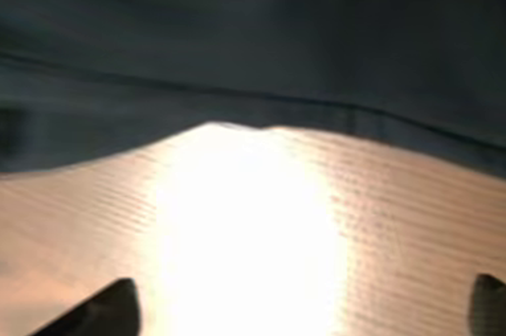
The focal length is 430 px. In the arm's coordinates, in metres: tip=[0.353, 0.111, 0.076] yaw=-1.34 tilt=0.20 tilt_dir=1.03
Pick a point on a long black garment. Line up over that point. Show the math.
Long black garment: pixel (500, 44)
Where the gripper would land: (333, 177)
Gap right in the image ~ 0.059 m
Gap up in the image ~ 0.055 m
Image right, in the arm's axes = (cos(yaw), sin(yaw)) = (cos(-1.34), sin(-1.34)) = (0.229, -0.973)
Image up, in the arm's axes = (-sin(yaw), cos(yaw)) = (0.973, 0.229)
Move = gap right * image right + gap up * image up = 0.059 * (0.229, -0.973) + 0.055 * (0.973, 0.229) = (0.067, -0.045) m
Goal = tip + move = (0.353, 0.111) + (0.067, -0.045) = (0.420, 0.066) m
Length of the move = sqrt(0.067**2 + (-0.045)**2) = 0.081 m
Lined up already (within 0.02 m)? 0.081 >= 0.02, so no
